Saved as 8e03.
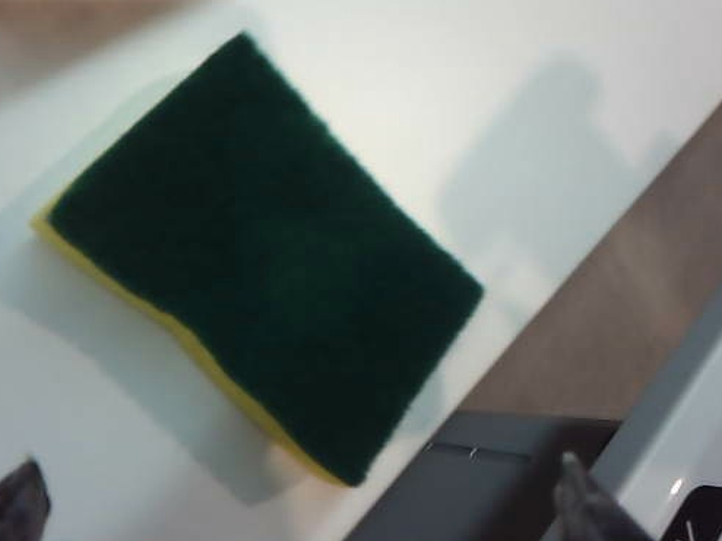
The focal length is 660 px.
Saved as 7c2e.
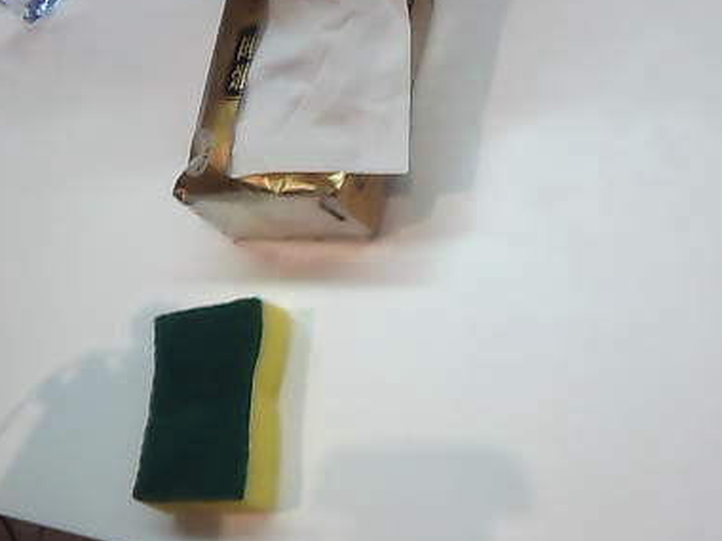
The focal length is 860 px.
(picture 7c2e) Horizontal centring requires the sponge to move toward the right.
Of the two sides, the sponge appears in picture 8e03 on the left.
